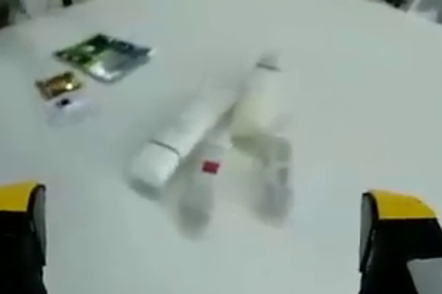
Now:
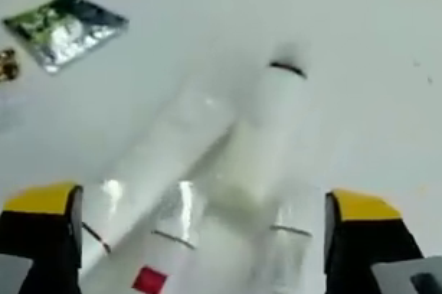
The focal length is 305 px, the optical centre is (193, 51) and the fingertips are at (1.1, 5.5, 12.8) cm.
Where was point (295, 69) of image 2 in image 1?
[274, 67]
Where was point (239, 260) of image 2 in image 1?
[253, 166]
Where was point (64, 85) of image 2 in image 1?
[117, 91]
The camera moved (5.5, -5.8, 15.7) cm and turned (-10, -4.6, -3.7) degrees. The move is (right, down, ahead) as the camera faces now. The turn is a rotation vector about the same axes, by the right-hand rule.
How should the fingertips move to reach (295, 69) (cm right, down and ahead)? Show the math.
Match in image 1: (274, 67)
Lens distortion: small
With the camera's turn undone = (274, 67) rotated by (10, 4.6, 3.7) degrees = (302, 19)
Parallax in y = 19 - 69 = -50 px
Pixels from centre = 19 - 51 = -32 px
Depth = (focal length · move down - pixels from centre · move ahead) / parallax = (305 · (-5.8) - (-32) · 15.7) / (-50) = (-1769 - (-502.4)) / (-50) = -1266.6 / (-50) = 25.3 cm
Right of the camera ≈ 8.9 cm
Down from the camera ≈ 1.6 cm
Offset = (right, down, depth) - fingertips = (8.9, 1.6, 25.3) - (1.1, 5.5, 12.8) = (7.8, -3.9, 12.5) cm
Would the fingertips close on that exact spot? no
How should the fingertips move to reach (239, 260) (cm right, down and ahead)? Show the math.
Match in image 1: (253, 166)
Lens distortion: too large to triangulate
Estimated depth ≈ 16.2 cm
Right of the camera ≈ 3.0 cm
Down from the camera ≈ 13.5 cm
Offset = (right, down, depth) - fingertips = (3.0, 13.5, 16.2) - (1.1, 5.5, 12.8) = (1.9, 8.0, 3.4) cm
Would the fingertips close on that exact spot? no
